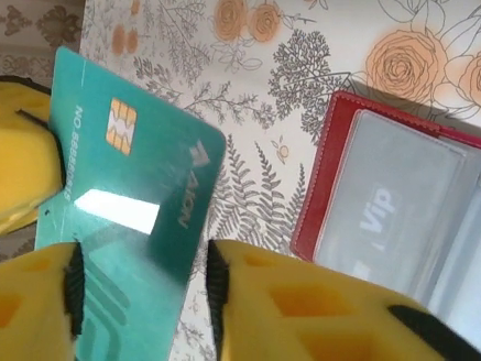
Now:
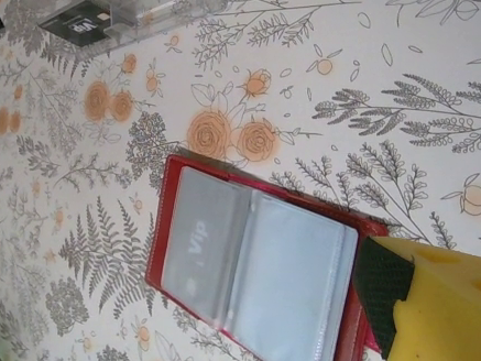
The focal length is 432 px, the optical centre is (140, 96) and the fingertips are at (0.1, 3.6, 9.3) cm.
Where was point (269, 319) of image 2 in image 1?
out of view
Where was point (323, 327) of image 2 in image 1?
out of view
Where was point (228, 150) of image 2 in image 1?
[439, 89]
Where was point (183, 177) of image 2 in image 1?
[358, 125]
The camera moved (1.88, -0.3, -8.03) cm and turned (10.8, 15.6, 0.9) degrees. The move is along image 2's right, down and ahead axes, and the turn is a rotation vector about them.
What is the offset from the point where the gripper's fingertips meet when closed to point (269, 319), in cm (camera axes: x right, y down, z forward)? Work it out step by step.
Same point in image 1: out of view, so can't triangulate
Depth ≈ 25.5 cm
Right of the camera ≈ 7.7 cm
Down from the camera ≈ 13.4 cm
Offset = (right, down, depth) − fingertips = (7.7, 13.4, 25.5) − (0.1, 3.6, 9.3) = (7.6, 9.8, 16.2) cm
Between the fingers? no
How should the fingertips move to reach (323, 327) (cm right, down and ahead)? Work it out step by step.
Same point in image 1: out of view, so can't triangulate
Depth ≈ 23.0 cm
Right of the camera ≈ 9.9 cm
Down from the camera ≈ 12.5 cm
Offset = (right, down, depth) − fingertips = (9.9, 12.5, 23.0) − (0.1, 3.6, 9.3) = (9.8, 8.9, 13.7) cm
Between the fingers? no
